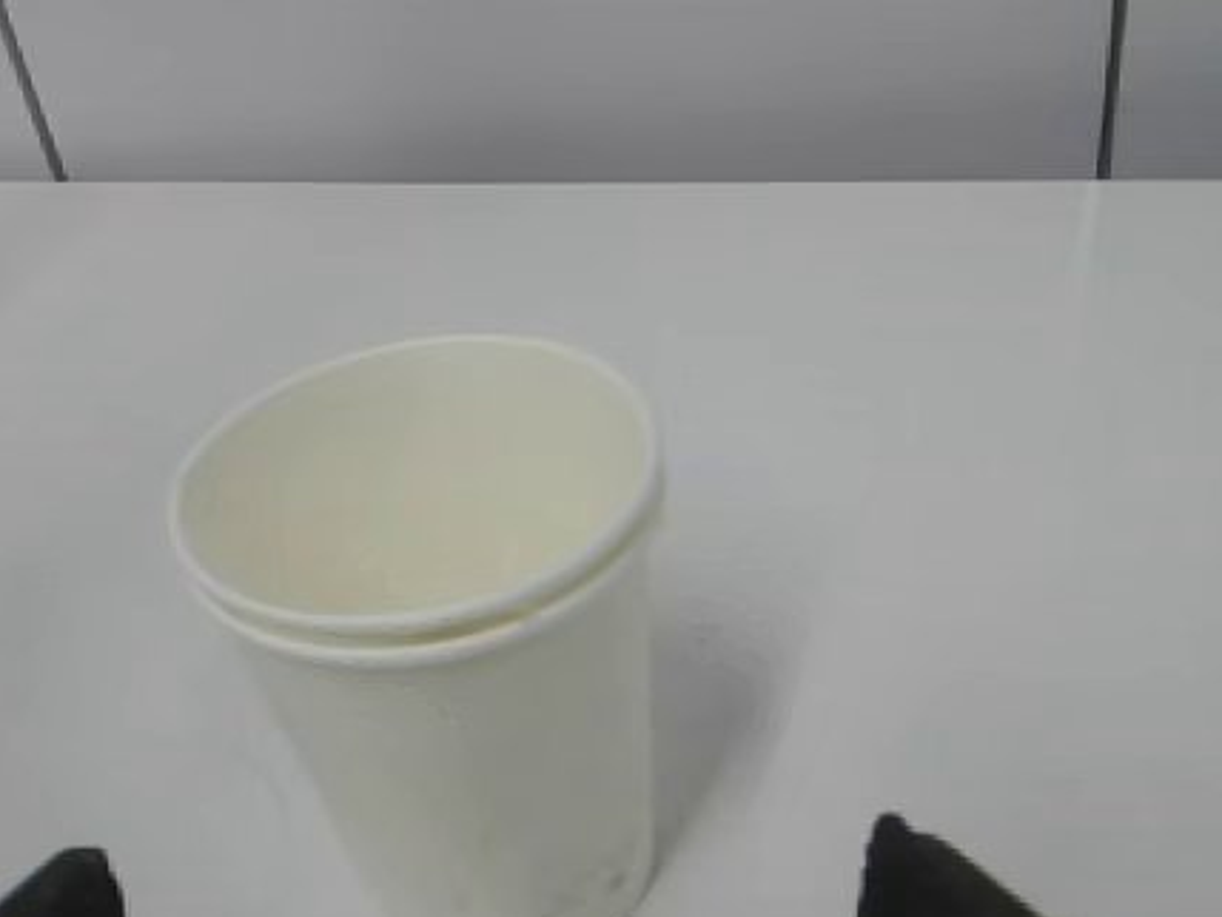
[request] If we cropped this photo down to only its left half, would the cream-white paper cup still be in it? Answer in JSON.
[reply] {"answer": "yes"}
[request] If the cream-white paper cup slid sideways at a constant speed, which way, right or left, would get it out of the photo later? Answer in JSON.
[reply] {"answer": "right"}
